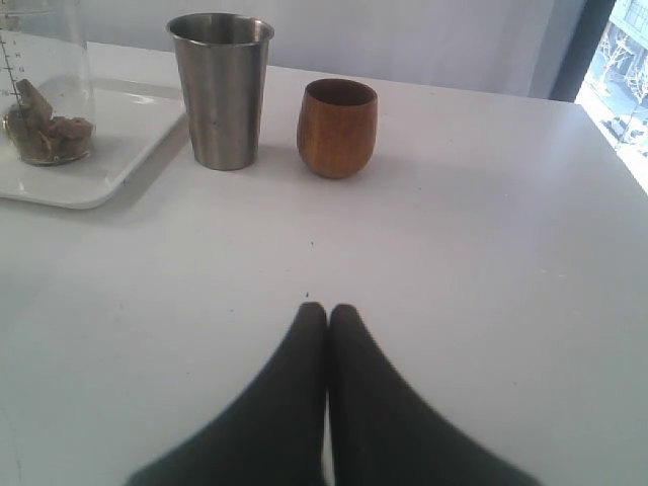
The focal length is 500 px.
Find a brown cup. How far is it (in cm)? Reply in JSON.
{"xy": [338, 118], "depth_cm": 44.2}
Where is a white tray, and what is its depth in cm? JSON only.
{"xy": [138, 113], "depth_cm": 57.1}
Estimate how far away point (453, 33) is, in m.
0.71
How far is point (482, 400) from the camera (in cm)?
29.8
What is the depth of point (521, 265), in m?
0.41
